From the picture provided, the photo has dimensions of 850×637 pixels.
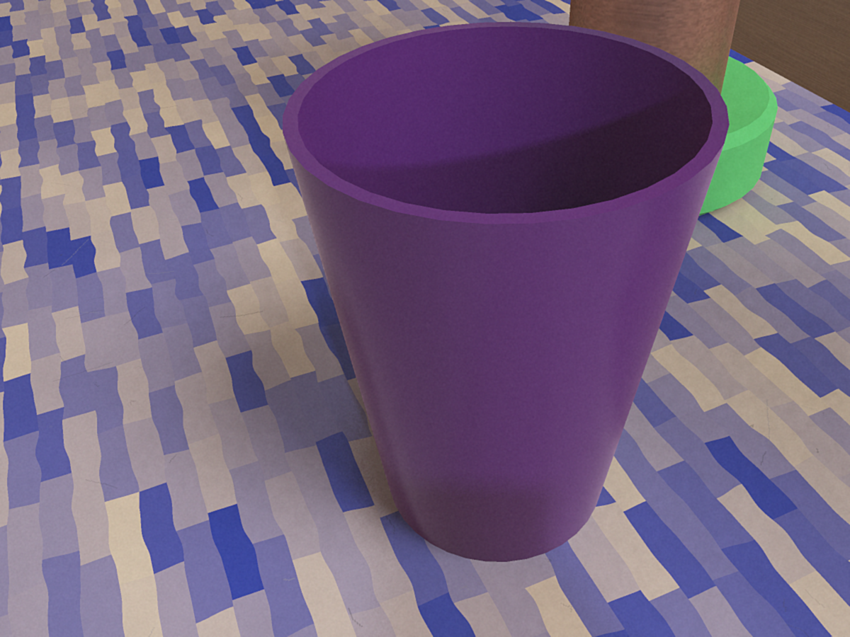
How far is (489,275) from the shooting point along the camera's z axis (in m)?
0.138

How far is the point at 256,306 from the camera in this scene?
0.299m

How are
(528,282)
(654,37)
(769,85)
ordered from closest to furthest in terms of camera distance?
(528,282)
(654,37)
(769,85)

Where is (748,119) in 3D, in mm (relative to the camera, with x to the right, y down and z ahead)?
(126, -77, 319)

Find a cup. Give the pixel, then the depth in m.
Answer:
[501,302], 0.143 m

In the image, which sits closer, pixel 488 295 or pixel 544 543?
pixel 488 295

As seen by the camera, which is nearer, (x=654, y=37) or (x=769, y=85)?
(x=654, y=37)

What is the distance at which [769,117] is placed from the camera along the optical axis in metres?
0.325

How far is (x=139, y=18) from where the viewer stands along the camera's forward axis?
0.533 meters

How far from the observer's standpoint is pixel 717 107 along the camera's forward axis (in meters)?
0.158

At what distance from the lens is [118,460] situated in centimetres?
24.5

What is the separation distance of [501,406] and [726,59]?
0.739 feet

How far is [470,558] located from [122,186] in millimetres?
247

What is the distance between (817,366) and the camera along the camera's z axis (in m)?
0.263

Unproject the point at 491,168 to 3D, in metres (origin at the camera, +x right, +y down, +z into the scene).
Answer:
(0.017, -0.039, 0.213)

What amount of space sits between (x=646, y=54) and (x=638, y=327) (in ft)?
0.206

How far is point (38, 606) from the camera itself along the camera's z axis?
0.686 feet

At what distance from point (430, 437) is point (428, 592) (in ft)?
0.170
